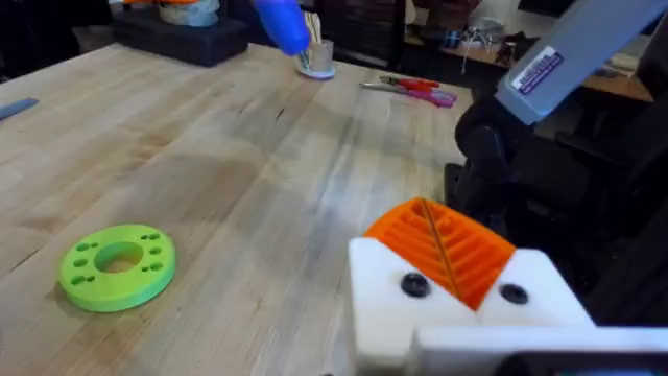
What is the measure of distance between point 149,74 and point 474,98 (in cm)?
66.7

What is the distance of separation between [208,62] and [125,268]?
534 millimetres

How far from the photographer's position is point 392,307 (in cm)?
10.4

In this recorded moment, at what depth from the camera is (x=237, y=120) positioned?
1.977 feet

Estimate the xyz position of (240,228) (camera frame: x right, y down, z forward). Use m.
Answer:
(-0.097, 0.039, 0.405)

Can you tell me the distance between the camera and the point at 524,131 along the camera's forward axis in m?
0.426

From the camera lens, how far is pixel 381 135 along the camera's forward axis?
0.631 m

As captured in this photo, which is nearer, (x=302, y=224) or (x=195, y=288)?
(x=195, y=288)

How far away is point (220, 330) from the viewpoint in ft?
1.006

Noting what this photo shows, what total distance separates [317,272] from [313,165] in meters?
0.192

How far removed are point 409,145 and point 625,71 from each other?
1.428 m

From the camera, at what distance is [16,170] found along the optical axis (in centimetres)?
43.1

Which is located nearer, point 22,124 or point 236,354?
point 236,354

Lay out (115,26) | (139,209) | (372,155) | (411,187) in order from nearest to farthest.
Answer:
(139,209)
(411,187)
(372,155)
(115,26)

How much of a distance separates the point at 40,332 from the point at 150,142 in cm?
29.1

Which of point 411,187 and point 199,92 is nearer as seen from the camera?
point 411,187

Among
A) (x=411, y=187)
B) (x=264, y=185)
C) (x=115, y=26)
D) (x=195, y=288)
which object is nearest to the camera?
(x=195, y=288)

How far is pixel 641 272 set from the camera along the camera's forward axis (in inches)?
15.11

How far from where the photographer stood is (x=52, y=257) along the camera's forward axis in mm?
342

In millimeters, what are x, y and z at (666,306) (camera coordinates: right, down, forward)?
(332, 113, 377)

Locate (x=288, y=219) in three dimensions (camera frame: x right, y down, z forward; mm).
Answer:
(-48, 31, 427)

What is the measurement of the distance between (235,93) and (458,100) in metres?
0.462

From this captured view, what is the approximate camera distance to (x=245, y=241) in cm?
39.1
